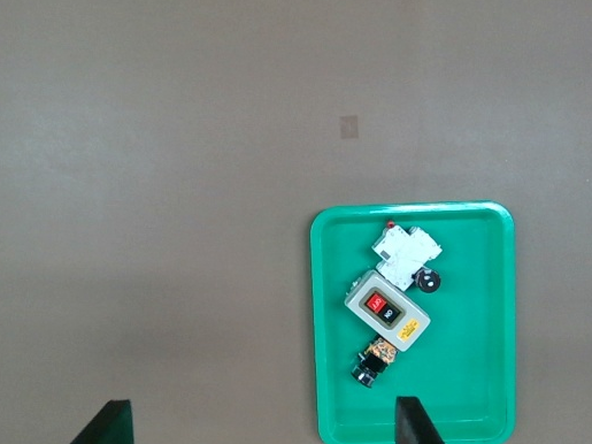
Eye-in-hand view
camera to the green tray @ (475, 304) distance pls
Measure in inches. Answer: 23.6
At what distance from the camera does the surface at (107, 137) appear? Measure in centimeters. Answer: 60.1
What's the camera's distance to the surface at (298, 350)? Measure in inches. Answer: 23.9
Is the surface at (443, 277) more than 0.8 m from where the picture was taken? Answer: no
